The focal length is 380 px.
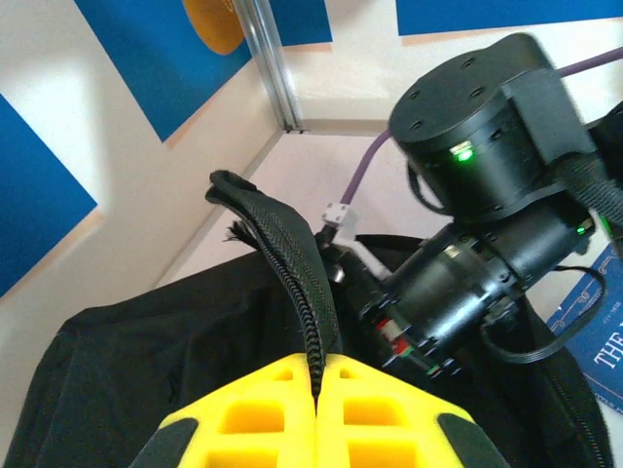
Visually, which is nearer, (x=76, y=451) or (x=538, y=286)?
(x=76, y=451)

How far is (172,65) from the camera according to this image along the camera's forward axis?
0.523 meters

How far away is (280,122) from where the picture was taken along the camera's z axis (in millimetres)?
761

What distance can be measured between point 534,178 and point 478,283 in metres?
0.055

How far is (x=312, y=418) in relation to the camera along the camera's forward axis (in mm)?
64

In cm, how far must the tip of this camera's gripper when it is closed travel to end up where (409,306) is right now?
11.4

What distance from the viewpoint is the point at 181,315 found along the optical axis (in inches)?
14.41

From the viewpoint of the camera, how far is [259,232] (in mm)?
109

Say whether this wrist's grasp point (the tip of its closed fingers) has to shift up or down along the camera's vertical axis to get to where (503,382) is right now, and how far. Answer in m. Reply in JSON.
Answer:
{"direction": "down", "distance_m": 0.065}

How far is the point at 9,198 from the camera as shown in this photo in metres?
0.375

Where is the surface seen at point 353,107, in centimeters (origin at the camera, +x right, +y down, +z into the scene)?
(7.7, -23.1, 70.2)

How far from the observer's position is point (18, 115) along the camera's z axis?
373 mm

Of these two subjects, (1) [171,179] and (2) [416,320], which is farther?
(1) [171,179]

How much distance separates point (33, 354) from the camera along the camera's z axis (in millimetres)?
412

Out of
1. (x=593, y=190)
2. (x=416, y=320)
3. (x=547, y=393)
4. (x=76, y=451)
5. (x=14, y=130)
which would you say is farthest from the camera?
(x=14, y=130)

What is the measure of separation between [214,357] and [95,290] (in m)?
0.223

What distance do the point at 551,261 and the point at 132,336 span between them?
346 mm

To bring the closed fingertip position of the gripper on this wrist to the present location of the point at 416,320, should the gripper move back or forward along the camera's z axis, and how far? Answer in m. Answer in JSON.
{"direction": "forward", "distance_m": 0.099}

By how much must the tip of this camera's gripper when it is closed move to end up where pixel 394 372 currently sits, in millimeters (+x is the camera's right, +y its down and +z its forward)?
(38, 32, 89)

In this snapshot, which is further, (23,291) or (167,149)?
(167,149)

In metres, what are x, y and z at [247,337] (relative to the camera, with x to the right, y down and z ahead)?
(-0.059, 0.095, 0.350)

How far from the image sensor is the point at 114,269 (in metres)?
0.486

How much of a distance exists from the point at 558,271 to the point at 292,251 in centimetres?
38.1

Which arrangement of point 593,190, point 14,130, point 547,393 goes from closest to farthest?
1. point 593,190
2. point 547,393
3. point 14,130

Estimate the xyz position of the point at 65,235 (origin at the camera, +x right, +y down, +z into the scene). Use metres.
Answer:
(-0.277, 0.002, 0.427)

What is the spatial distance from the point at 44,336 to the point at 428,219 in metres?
0.466

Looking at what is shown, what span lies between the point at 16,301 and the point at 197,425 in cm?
43.9
